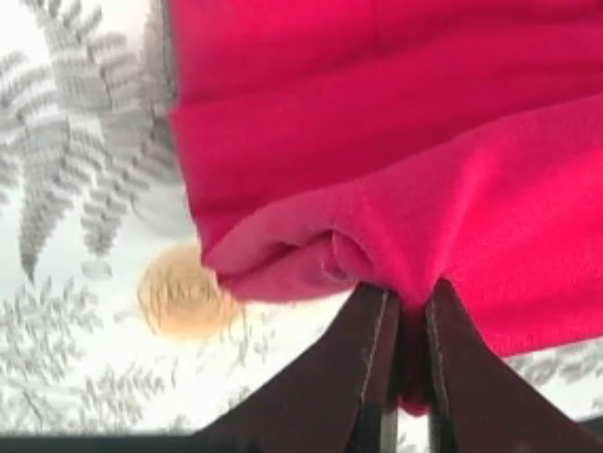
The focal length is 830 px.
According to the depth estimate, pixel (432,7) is 265 mm from the camera.
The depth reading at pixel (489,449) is 71 mm.
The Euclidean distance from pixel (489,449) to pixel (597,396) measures 373 mm.
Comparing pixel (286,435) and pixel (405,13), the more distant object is pixel (405,13).
